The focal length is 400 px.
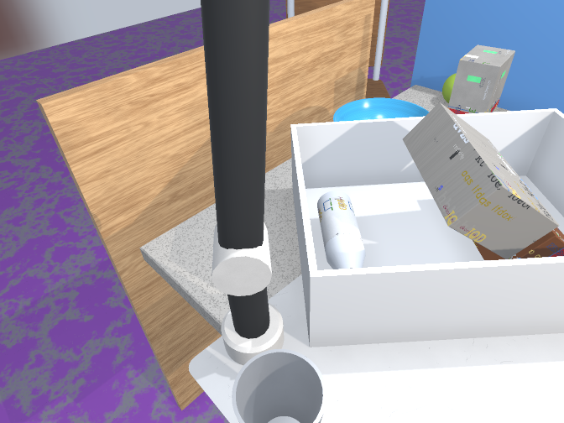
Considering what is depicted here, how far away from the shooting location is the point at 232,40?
0.224 m

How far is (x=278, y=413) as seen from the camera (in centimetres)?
38.1

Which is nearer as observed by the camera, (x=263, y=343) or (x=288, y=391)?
(x=288, y=391)

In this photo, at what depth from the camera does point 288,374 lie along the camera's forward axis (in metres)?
0.347

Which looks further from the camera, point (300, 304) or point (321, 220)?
point (321, 220)

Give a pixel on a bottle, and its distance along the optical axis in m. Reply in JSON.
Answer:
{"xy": [340, 231], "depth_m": 0.511}

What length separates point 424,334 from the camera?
1.434 ft

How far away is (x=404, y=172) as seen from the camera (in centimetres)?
65.5

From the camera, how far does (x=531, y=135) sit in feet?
2.035

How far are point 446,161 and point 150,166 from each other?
1.639 feet

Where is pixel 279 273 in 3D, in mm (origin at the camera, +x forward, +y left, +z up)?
(530, 4, -83)

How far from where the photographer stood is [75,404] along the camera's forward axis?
3.879ft

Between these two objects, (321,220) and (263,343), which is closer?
(263,343)

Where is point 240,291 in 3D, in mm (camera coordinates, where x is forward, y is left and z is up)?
(352, 37, -72)

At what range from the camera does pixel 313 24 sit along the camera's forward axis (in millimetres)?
854

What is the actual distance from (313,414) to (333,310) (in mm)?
99

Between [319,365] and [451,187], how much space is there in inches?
9.37

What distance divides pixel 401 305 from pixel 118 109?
509mm

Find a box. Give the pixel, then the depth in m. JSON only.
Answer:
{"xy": [476, 185], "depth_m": 0.400}
